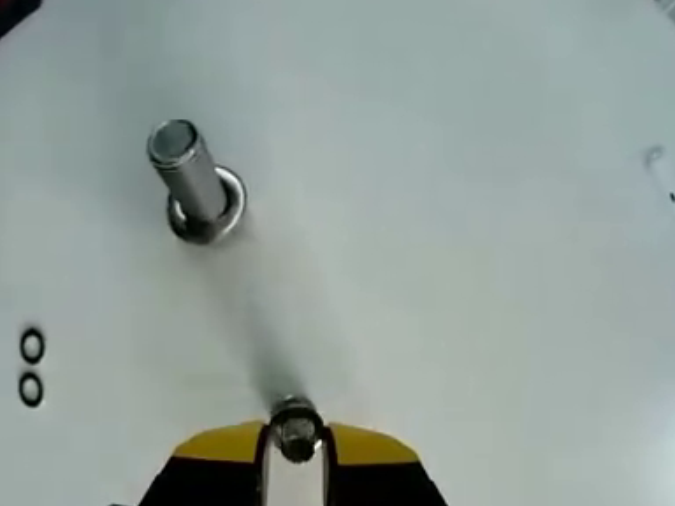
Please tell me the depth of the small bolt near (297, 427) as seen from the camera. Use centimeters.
approximately 12.2 centimeters
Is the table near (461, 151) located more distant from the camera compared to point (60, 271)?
yes
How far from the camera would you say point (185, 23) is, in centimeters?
approximately 21.1 centimeters
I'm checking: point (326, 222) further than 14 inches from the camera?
no
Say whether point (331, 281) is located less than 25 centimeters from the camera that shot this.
yes
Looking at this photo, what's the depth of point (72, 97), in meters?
approximately 0.186 meters
